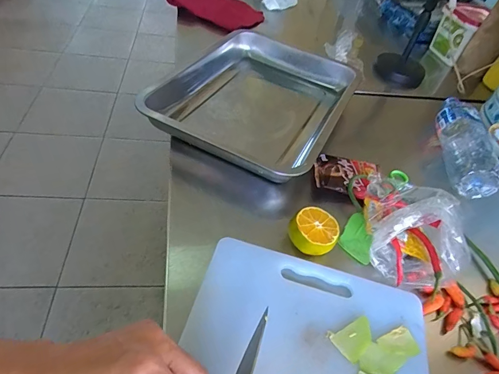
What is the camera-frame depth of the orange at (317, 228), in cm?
39.7
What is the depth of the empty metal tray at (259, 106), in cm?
57.9
